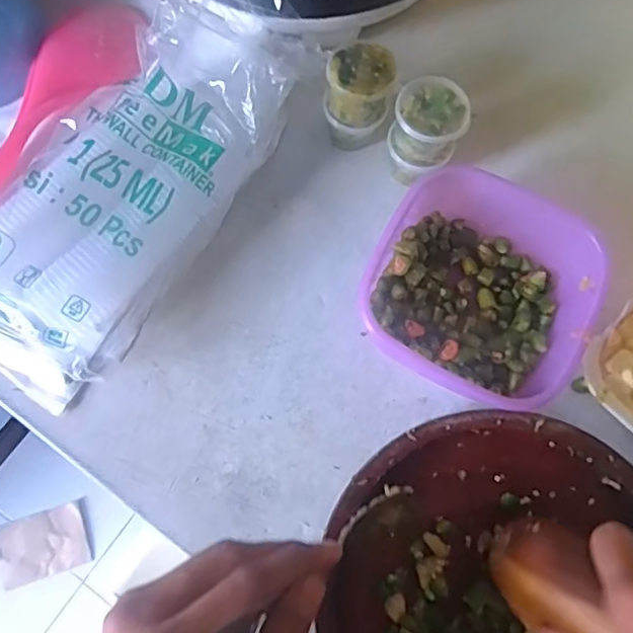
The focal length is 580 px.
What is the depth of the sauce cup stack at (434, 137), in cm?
36.4
